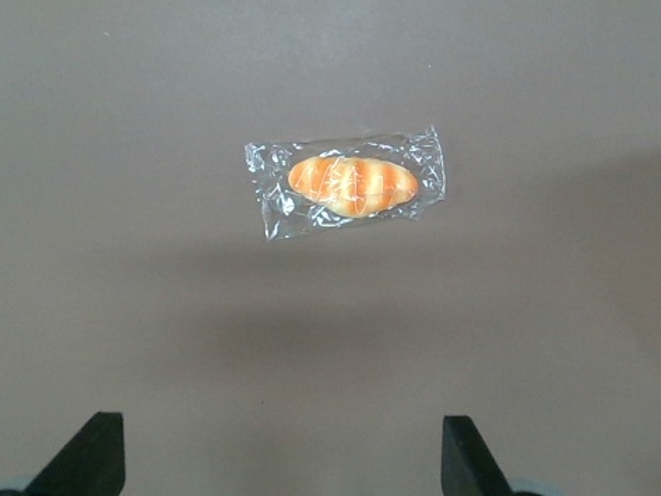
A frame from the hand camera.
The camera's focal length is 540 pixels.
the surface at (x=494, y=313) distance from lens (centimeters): 59.5
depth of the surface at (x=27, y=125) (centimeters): 52.1
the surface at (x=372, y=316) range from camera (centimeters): 59.1
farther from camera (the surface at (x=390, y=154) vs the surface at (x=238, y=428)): surface at (x=238, y=428)
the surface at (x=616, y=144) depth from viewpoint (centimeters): 55.3
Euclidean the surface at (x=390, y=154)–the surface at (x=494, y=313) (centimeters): 21.0
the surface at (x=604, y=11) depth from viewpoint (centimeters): 51.4
